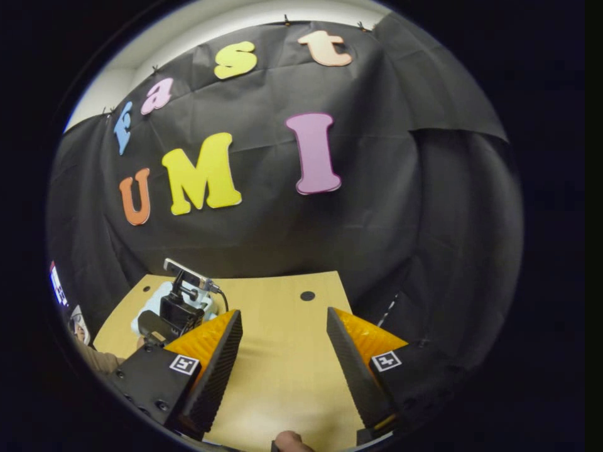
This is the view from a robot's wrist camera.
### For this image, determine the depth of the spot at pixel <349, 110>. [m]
Looks like 0.653 meters.

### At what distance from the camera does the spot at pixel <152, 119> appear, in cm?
The depth is 63.7 centimeters.

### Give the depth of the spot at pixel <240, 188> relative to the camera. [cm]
72.6 centimeters or so.

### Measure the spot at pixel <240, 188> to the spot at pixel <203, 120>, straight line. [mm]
About 353 millimeters apart.

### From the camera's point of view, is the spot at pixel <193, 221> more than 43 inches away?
nope

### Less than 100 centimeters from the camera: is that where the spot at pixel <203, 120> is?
yep

